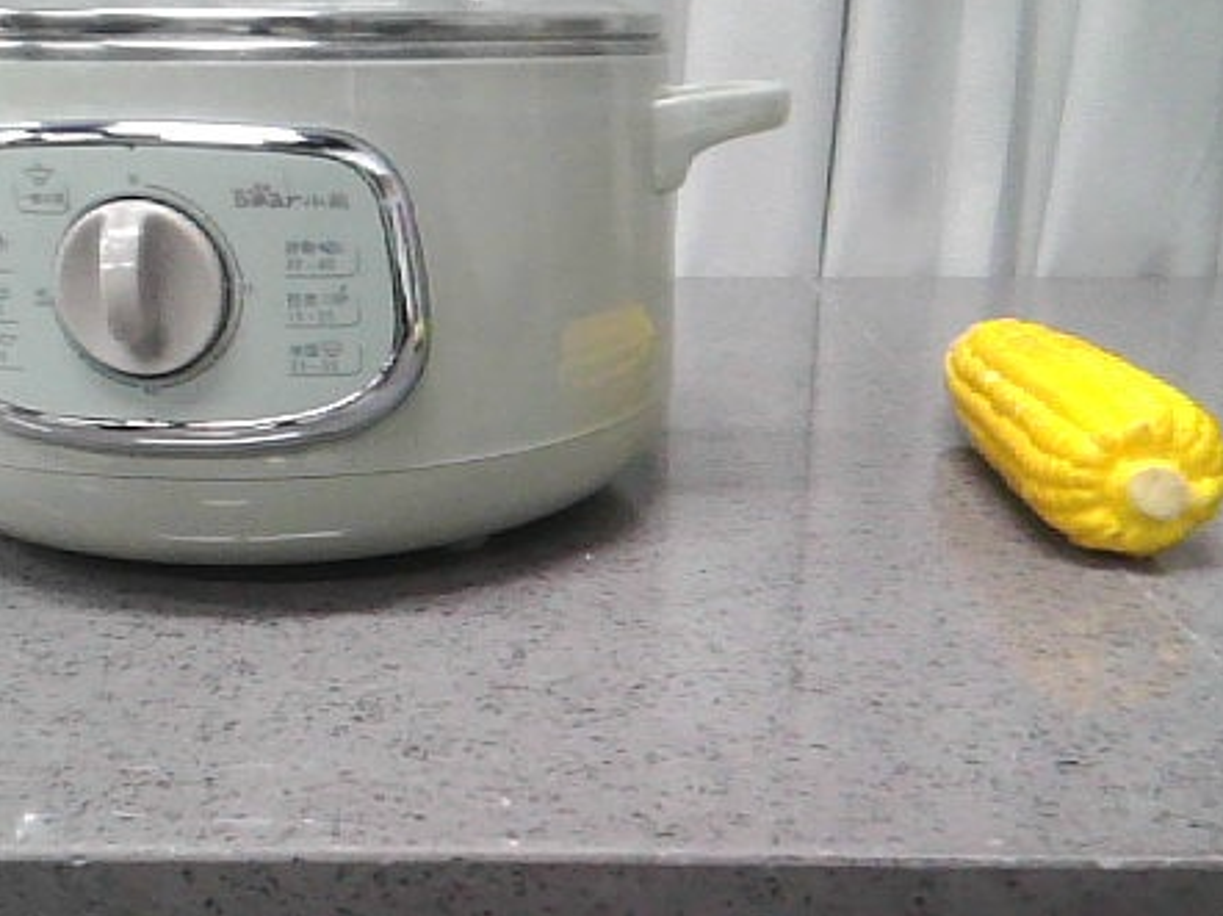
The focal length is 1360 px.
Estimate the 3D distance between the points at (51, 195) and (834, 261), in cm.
61.7
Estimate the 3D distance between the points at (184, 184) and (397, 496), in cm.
8.8
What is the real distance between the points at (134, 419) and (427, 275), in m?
0.077
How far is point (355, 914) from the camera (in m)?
0.257
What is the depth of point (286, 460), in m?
0.331
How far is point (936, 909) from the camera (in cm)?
25.5
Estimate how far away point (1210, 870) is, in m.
0.251
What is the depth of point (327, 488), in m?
0.336
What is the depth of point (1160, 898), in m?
0.253
